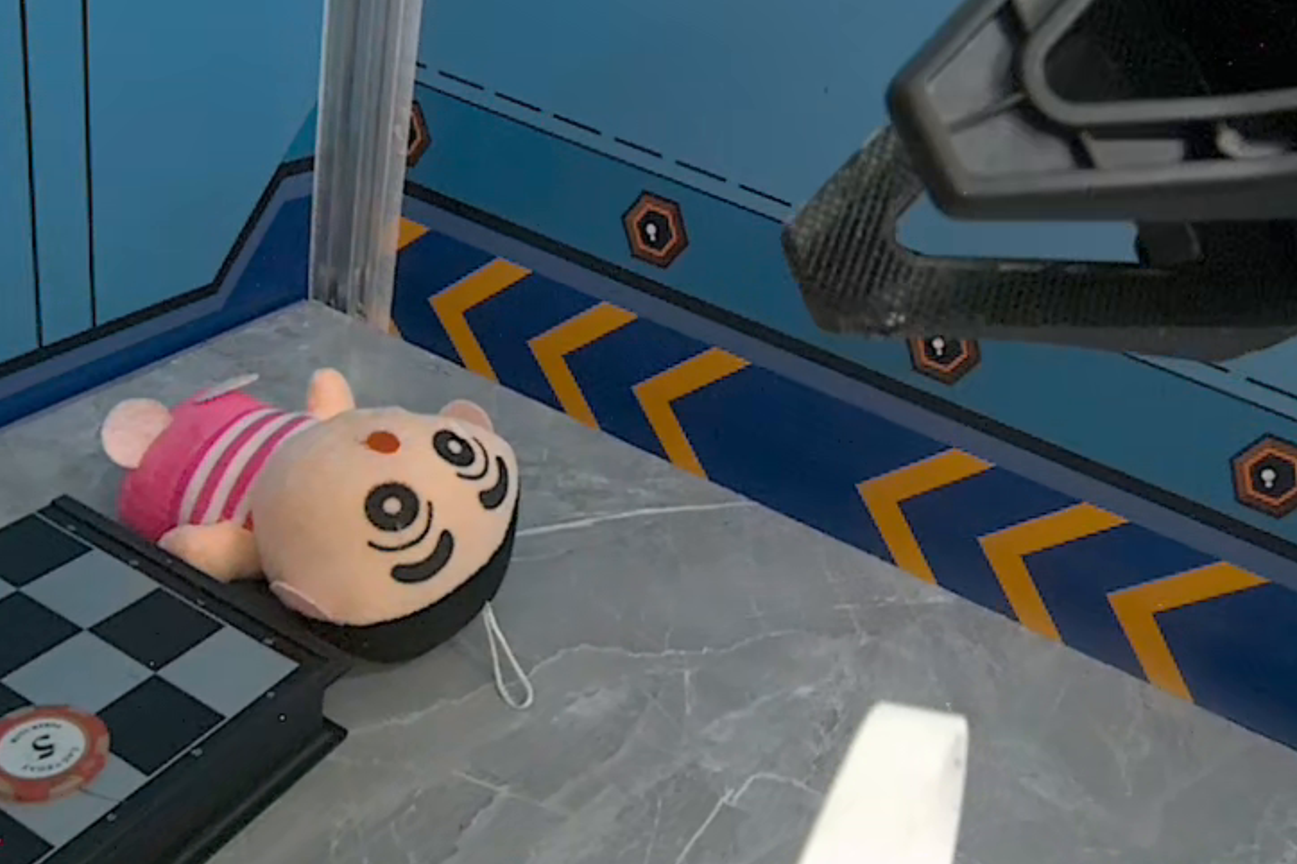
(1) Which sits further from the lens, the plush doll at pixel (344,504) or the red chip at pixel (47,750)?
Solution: My answer is the plush doll.
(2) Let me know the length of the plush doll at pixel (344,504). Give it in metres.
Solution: About 0.183 metres, I think.
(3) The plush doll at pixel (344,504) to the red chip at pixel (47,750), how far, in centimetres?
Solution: 13.5 centimetres or so.
